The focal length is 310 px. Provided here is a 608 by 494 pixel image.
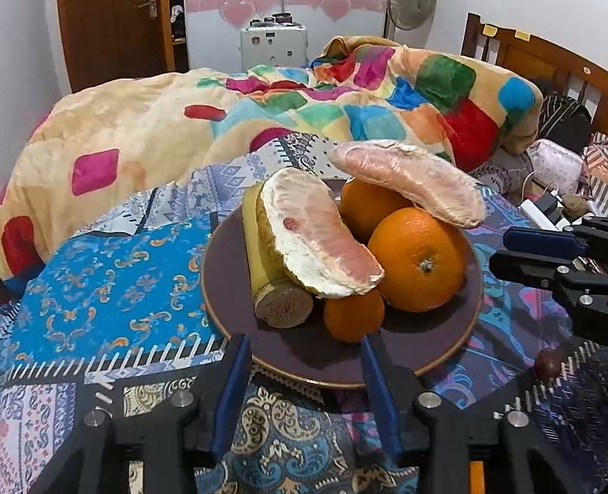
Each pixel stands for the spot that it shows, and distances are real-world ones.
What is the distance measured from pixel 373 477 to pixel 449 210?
0.474ft

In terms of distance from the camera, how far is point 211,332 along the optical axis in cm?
18.0

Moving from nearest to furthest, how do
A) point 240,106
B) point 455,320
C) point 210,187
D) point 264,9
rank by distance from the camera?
point 455,320 → point 210,187 → point 240,106 → point 264,9

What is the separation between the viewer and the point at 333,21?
162.4 cm

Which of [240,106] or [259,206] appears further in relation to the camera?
[240,106]

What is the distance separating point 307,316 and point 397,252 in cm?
6.7

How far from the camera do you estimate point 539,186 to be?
74.2cm

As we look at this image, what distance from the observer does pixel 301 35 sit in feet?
4.419

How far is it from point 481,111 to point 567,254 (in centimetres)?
52.3

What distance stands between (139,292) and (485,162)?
0.649m

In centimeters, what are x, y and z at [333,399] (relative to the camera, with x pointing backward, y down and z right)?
(-14.9, 8.2, 1.6)

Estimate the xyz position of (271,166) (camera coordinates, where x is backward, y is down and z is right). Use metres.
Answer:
(-0.393, -0.106, -0.042)

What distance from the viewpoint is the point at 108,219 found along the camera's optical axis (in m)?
0.335

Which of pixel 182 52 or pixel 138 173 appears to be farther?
pixel 182 52

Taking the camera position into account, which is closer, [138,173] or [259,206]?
[259,206]

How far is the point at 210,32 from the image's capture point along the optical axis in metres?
1.469

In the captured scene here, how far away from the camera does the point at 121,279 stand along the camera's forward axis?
0.685ft

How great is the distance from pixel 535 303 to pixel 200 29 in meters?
2.027

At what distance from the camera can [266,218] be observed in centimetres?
15.7

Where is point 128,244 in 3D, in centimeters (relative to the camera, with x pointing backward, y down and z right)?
(-23.2, -0.4, -15.0)

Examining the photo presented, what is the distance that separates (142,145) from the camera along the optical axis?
428 millimetres

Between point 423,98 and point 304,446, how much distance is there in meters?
0.713

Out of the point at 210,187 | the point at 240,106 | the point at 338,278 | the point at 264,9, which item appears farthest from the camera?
the point at 264,9
